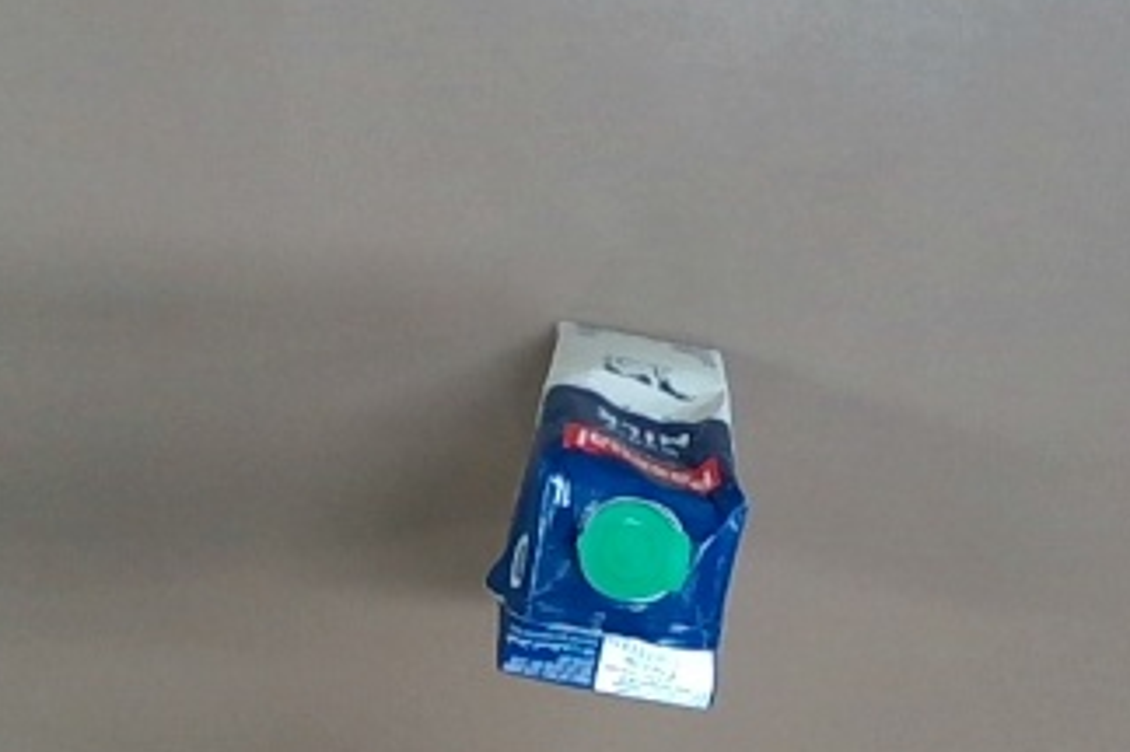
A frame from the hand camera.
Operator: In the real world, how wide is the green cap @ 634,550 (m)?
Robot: 0.035 m
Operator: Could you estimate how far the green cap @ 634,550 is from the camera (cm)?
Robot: 42.0 cm
